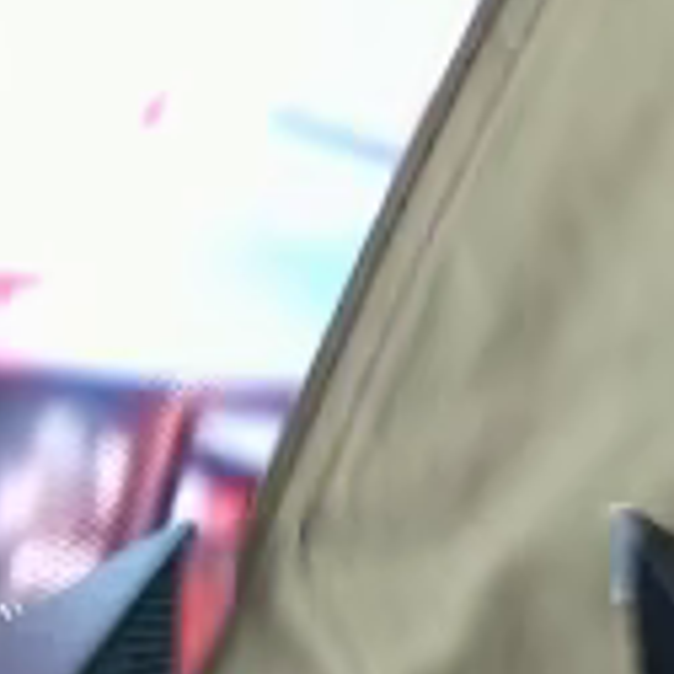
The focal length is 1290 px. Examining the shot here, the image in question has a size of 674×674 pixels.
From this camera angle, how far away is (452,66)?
24.8 centimetres

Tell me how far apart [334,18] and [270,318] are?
0.184 feet

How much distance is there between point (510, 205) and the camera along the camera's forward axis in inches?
10.44

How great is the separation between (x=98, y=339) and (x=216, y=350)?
2.3 cm

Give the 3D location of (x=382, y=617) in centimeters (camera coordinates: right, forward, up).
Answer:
(1.0, 27.8, -6.1)

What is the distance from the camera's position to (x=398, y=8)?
23.9 centimetres

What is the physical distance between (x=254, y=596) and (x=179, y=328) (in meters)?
0.060

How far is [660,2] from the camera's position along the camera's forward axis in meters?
0.270

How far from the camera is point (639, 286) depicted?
28.6 centimetres

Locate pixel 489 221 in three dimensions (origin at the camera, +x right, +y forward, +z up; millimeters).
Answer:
(31, 263, 24)

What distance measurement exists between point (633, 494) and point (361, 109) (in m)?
0.119

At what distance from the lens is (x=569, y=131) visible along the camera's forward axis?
26.8 centimetres

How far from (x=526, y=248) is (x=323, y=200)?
5.1cm

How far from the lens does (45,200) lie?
0.216m

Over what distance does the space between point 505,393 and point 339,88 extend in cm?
7.9

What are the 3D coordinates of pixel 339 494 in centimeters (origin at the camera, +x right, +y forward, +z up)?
(0.1, 26.3, -3.2)

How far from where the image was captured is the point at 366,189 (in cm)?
24.6

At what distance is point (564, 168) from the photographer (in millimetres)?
269
